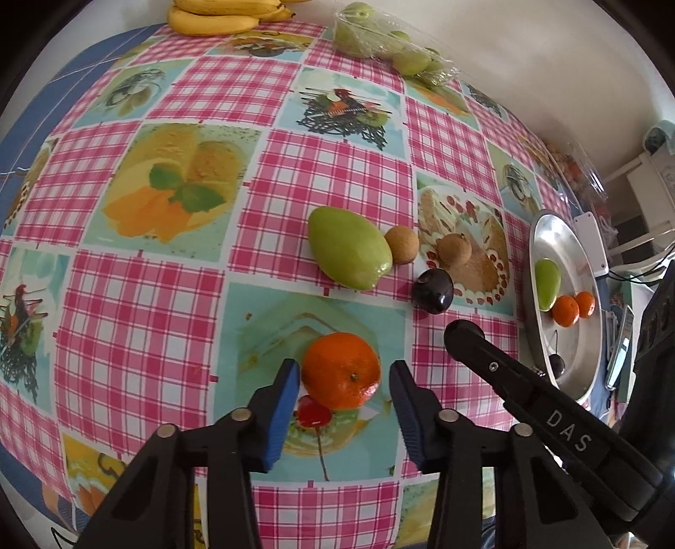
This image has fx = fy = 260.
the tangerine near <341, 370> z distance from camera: 11.5 centimeters.
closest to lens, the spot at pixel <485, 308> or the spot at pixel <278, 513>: The spot at pixel <278, 513>.
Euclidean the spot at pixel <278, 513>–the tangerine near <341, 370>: 10.4 centimeters.
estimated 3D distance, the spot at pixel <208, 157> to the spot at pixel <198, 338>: 12.8 centimeters.
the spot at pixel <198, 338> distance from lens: 12.7 centimeters.
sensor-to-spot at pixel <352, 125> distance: 19.5 centimeters.
